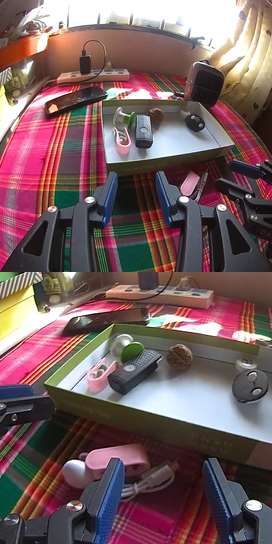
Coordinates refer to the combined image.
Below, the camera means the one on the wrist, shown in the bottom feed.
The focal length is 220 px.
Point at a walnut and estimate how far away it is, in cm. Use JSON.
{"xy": [179, 356], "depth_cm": 24.8}
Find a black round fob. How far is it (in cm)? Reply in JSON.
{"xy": [250, 385], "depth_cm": 21.7}
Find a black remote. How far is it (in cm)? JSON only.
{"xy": [136, 371], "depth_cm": 23.0}
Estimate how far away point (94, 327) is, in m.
0.36
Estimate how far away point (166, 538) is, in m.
0.13
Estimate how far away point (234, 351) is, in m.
0.26
